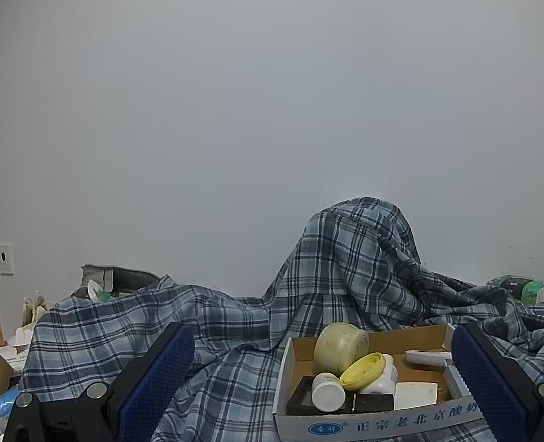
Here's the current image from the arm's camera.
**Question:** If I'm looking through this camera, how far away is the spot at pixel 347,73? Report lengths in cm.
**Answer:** Maybe 59 centimeters.

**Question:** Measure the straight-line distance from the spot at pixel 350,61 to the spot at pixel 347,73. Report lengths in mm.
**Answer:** They're about 30 millimeters apart.

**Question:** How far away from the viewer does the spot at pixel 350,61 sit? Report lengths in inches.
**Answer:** Looks like 23 inches.

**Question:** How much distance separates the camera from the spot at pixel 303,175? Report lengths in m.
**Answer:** Looks like 0.61 meters.

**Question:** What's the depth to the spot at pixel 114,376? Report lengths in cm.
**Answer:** About 30 centimeters from the camera.

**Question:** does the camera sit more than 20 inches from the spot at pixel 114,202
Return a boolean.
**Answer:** true

